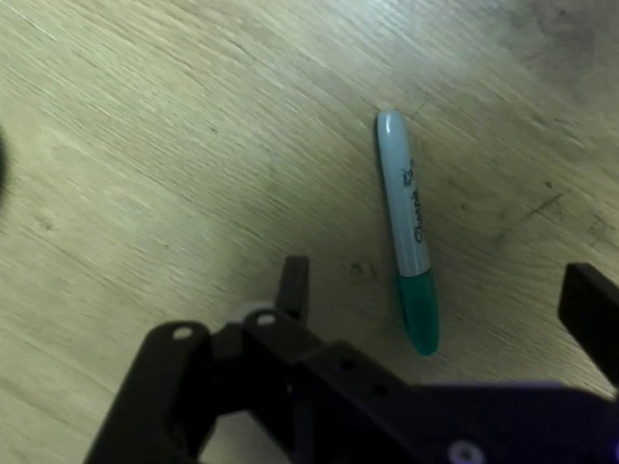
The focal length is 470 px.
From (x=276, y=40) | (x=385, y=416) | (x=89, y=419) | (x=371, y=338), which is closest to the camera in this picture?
(x=385, y=416)

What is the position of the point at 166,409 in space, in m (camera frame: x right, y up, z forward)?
(-0.027, -0.034, 0.091)

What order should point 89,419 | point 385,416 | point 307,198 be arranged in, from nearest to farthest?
point 385,416
point 307,198
point 89,419

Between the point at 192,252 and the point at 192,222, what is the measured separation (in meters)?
0.02

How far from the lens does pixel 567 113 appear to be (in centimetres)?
23.6

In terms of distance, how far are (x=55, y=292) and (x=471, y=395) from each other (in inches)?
10.70

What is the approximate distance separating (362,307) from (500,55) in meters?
0.15

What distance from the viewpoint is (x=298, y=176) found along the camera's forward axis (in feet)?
0.85

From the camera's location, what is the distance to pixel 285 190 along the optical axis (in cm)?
26.3

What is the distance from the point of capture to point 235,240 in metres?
0.28

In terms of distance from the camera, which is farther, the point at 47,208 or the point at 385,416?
the point at 47,208

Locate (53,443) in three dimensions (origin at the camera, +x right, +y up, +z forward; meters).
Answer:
(-0.169, -0.140, 0.323)

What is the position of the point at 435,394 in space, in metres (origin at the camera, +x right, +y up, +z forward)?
(0.025, -0.033, 0.094)

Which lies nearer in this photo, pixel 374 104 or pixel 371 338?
pixel 374 104

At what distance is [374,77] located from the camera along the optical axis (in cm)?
24.2

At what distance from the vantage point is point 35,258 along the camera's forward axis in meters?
0.29

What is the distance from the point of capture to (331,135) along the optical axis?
0.25 meters

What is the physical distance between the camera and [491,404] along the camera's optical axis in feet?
0.30

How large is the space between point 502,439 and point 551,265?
20.6 cm

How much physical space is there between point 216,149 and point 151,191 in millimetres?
46

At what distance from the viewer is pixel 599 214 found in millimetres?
249

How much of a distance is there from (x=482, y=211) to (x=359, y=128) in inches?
3.22

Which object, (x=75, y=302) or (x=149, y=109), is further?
(x=75, y=302)
